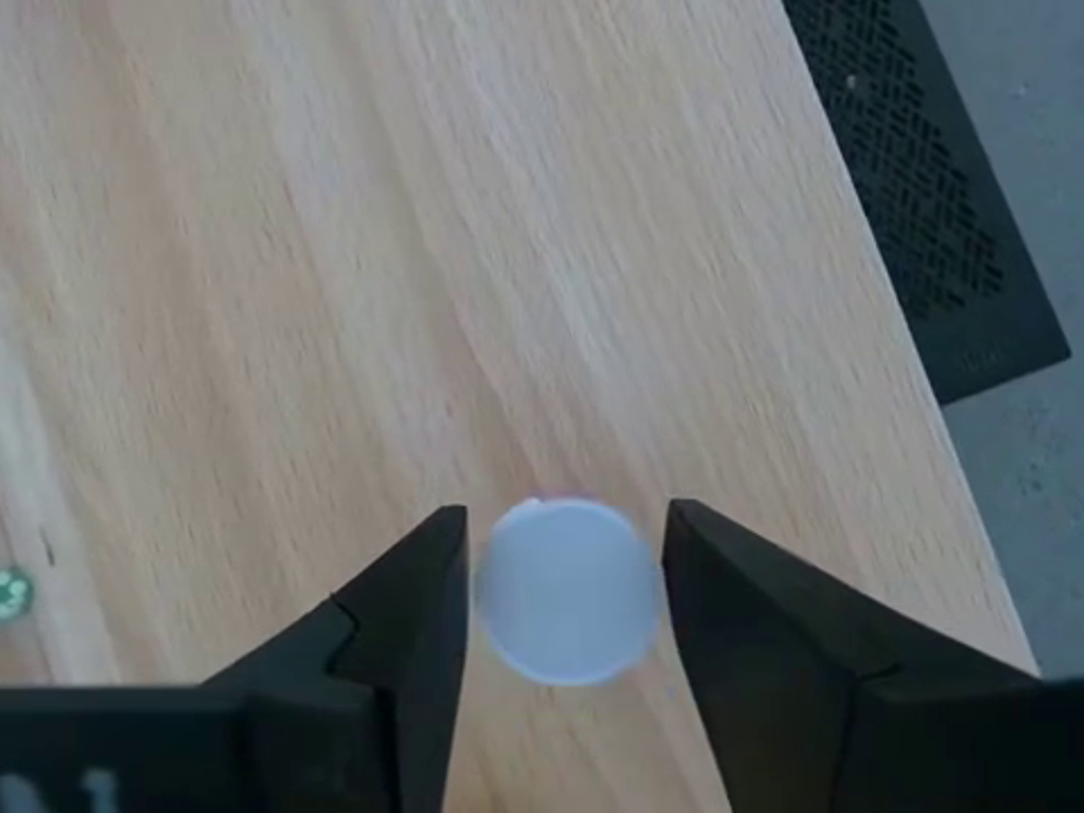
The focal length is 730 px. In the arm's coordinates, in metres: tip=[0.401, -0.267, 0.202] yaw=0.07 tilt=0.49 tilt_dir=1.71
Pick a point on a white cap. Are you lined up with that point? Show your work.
White cap: pixel (561, 592)
Where the gripper would land: (565, 534)
Error right in the picture: about -0.001 m
Error up in the picture: about -0.007 m
Picture right, in the arm's axes = (cos(yaw), sin(yaw)) = (cos(0.07), sin(0.07)) = (0.998, 0.070)
Picture up, in the arm's axes = (-sin(yaw), cos(yaw)) = (-0.070, 0.998)
Move = error right * picture right + error up * picture up = -0.001 * (0.998, 0.070) + (-0.007) * (-0.070, 0.998) = (-0.001, -0.007) m
New position = tip + move = (0.401, -0.267) + (-0.001, -0.007) = (0.400, -0.274) m
Distance to move = sqrt((-0.001)^2 + (-0.007)^2) = 0.007 m
Lined up (within 0.02 m)? 0.007 < 0.02, so yes
